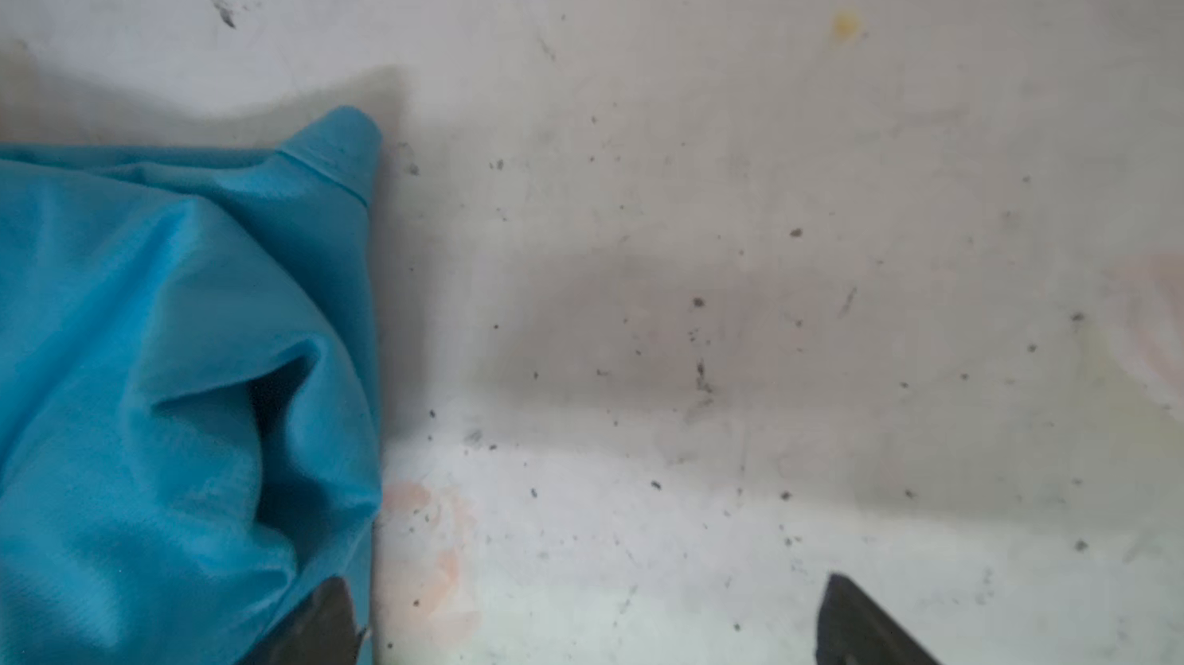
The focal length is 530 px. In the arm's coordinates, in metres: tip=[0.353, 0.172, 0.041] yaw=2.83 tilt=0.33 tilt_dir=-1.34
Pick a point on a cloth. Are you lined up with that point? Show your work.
Cloth: at (108, 338)
Going straight down, the gripper lands at: (601, 512)
Offset right in the picture ≈ -0.092 m
Offset up in the picture ≈ 0.042 m
Picture right, in the arm's axes = (cos(yaw), sin(yaw)) = (cos(2.83), sin(2.83)) = (-0.952, 0.307)
Picture up, in the arm's axes = (-sin(yaw), cos(yaw)) = (-0.307, -0.952)
Move = offset right × picture right + offset up × picture up = -0.092 × (-0.952, 0.307) + 0.042 × (-0.307, -0.952) = (0.075, -0.068) m
Target = tip + move = (0.353, 0.172) + (0.075, -0.068) = (0.428, 0.104) m
Length of the move = √(0.075² + (-0.068)²) = 0.101 m
Lined up (within 0.02 m)? 0.101 ≥ 0.02, so no
